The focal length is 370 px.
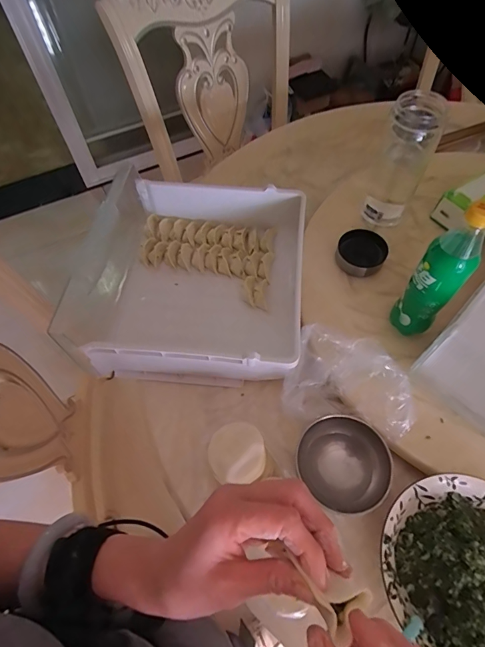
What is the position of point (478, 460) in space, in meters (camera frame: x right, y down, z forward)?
(0.316, 0.183, 0.501)

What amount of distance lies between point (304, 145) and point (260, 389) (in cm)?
64.4

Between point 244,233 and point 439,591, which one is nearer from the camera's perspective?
point 439,591

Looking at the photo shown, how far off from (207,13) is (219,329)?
82.6cm

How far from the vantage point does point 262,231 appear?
0.740 meters

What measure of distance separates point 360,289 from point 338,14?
1724mm

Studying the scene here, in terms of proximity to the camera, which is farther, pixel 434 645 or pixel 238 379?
pixel 238 379

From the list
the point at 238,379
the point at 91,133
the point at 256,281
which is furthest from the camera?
the point at 91,133

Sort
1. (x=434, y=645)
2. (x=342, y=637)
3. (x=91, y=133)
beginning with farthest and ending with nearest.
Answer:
(x=91, y=133) > (x=434, y=645) > (x=342, y=637)

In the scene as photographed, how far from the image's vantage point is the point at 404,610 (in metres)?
0.417

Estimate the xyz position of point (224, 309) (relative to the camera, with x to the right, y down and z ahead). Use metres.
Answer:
(-0.033, -0.025, 0.664)

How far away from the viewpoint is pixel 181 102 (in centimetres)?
106.4

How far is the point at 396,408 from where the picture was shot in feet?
1.667

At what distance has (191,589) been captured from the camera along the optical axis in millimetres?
224

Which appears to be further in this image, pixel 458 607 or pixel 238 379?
pixel 238 379

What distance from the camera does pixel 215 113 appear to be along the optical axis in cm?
112.8

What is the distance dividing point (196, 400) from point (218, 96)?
93.5 centimetres

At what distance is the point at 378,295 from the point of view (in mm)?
653

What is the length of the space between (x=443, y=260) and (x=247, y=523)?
397 mm

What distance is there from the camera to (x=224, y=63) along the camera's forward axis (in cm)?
102.7

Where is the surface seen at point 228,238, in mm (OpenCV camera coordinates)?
(-27, -168, 742)

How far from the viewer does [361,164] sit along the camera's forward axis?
881 millimetres

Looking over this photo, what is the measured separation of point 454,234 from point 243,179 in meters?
0.551
